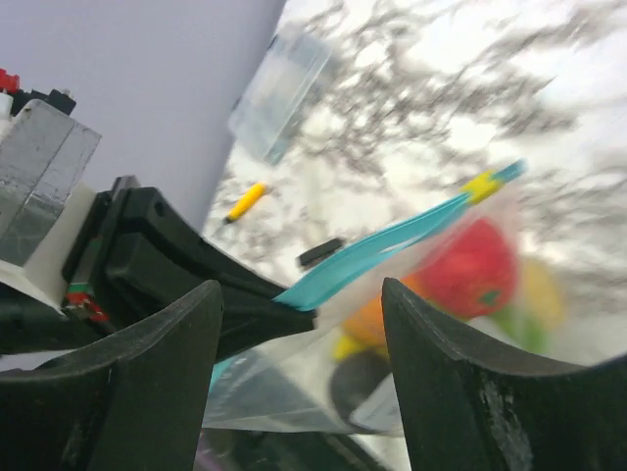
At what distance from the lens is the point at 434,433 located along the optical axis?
3.33 inches

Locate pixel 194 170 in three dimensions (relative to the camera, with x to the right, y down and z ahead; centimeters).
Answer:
(-23.6, -13.0, 74.4)

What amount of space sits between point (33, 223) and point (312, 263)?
16.19 inches

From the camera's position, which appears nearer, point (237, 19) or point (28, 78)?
point (28, 78)

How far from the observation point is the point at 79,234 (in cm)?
16.5

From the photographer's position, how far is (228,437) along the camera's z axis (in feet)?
1.877

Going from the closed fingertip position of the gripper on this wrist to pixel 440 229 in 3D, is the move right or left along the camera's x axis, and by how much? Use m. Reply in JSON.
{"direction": "right", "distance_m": 0.063}

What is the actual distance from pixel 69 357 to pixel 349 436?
41.8cm

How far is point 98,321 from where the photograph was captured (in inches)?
6.21

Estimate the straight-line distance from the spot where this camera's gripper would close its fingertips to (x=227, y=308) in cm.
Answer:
6.3

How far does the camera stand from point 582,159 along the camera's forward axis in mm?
333

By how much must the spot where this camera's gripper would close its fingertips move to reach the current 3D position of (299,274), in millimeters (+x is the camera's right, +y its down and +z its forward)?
(-17, 32, 393)

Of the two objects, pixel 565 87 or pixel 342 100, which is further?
pixel 342 100

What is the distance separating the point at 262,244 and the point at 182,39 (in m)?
0.392

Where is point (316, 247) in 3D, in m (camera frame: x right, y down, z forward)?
(0.001, 0.014, 0.518)

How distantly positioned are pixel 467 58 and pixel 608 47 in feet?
0.435

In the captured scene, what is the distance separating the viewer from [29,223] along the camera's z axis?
0.403 ft

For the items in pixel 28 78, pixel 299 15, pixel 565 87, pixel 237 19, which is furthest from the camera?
pixel 237 19

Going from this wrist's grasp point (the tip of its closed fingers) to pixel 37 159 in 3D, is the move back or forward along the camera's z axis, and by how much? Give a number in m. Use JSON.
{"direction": "back", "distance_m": 0.034}

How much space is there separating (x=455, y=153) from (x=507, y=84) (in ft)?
0.277

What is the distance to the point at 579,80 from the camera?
348 mm

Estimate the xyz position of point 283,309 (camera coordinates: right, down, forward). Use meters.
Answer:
(-0.018, 0.040, 0.216)

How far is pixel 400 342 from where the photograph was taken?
116mm

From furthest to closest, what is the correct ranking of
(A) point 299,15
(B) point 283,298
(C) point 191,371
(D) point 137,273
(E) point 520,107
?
(A) point 299,15 > (E) point 520,107 > (B) point 283,298 > (D) point 137,273 > (C) point 191,371

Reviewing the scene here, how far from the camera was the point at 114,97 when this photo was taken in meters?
0.625

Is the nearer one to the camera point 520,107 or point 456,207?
point 456,207

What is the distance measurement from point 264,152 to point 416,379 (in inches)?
21.78
